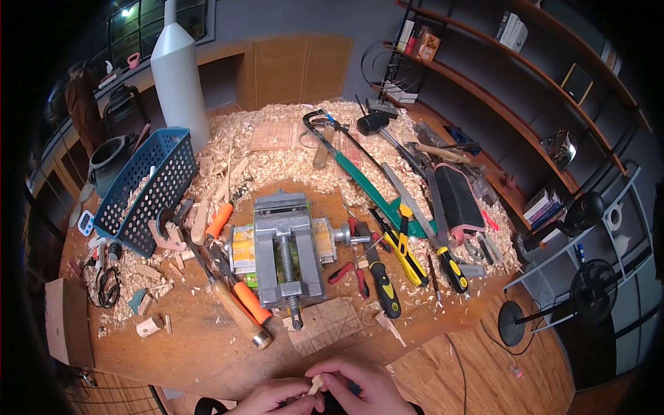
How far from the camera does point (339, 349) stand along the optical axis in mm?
312

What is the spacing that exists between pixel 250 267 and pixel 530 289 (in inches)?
66.35

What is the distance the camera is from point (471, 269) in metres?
0.43

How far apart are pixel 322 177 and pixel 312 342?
34.6cm

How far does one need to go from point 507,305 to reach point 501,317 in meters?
0.12

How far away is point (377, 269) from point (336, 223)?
126 mm

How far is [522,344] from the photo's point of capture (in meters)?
0.96

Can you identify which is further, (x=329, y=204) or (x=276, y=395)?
(x=329, y=204)

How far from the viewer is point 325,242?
0.36 metres

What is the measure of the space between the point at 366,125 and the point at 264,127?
0.932 feet

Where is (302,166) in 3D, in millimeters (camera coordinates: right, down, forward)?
(-101, -150, 475)

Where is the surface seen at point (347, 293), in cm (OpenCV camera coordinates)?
(0.3, 11.2, 36.8)

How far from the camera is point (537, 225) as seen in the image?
0.89 metres

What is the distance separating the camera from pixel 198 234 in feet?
1.10

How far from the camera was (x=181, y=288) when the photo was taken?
11.67 inches

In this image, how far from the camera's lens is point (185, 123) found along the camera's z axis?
38.5 cm

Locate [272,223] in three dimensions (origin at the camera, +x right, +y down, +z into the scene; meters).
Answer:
(-0.097, -0.009, 0.269)

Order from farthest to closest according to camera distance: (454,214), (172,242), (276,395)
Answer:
(454,214) > (172,242) > (276,395)

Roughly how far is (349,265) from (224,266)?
8.96 inches

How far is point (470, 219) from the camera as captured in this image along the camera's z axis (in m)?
0.43

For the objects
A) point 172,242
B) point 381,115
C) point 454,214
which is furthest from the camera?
point 381,115

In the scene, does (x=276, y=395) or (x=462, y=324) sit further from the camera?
(x=462, y=324)

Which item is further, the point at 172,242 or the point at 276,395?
the point at 172,242
